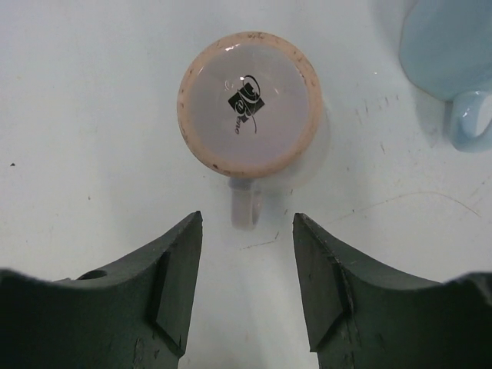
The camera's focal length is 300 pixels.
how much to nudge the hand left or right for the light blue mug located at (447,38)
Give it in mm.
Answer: right: 106
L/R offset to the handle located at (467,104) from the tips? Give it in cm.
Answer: right: 13.4
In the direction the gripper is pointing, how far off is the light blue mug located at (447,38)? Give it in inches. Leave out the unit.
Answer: 3.1
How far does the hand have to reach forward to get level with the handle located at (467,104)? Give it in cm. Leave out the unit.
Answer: 7.2
